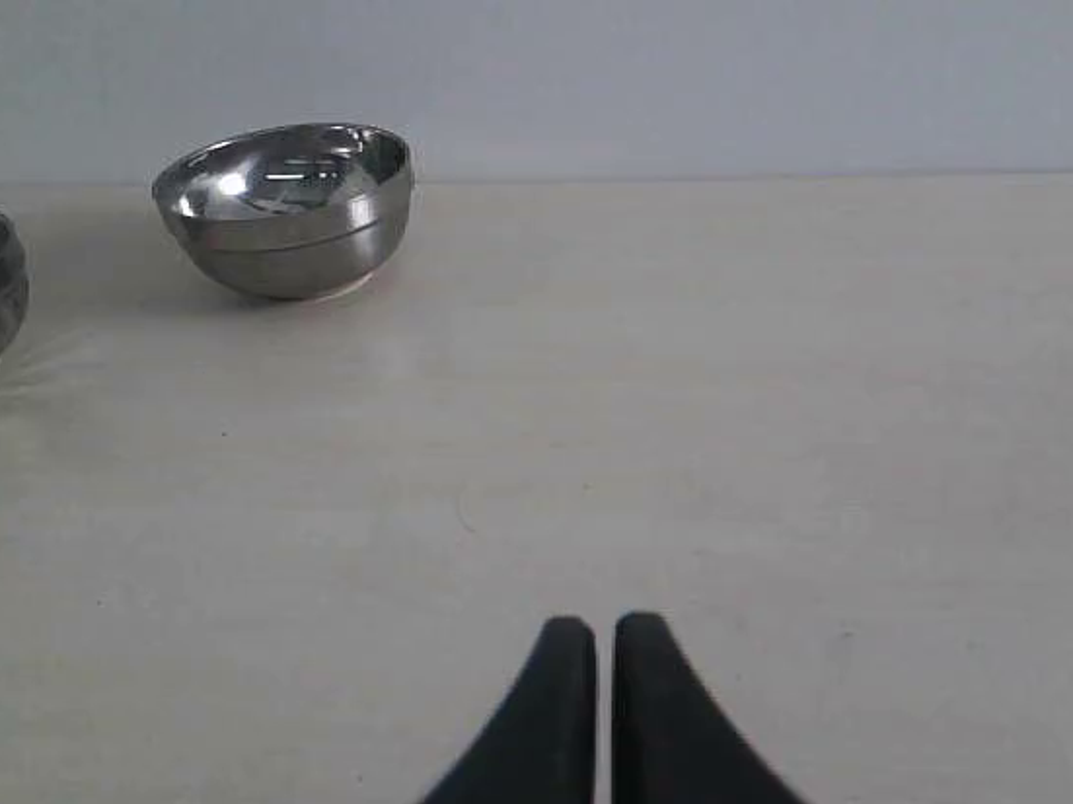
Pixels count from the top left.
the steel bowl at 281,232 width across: 123 mm
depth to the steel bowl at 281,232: 489 mm
